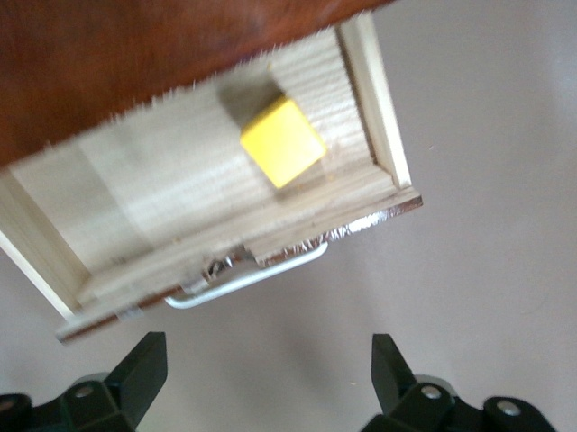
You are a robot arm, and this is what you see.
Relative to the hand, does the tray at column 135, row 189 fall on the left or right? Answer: left
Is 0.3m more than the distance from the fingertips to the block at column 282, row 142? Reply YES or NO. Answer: YES
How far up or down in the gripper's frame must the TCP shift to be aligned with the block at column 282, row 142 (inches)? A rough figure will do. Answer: up: 4
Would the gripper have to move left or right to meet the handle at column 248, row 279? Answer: left
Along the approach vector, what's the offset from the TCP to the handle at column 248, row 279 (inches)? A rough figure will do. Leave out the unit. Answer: 6
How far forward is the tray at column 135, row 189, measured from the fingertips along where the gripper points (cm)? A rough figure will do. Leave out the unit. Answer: 16
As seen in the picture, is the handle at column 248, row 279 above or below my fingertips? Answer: above
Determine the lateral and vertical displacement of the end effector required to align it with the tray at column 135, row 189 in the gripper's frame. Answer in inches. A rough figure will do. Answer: left: 5, then up: 3
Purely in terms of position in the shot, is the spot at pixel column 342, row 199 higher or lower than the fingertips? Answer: higher
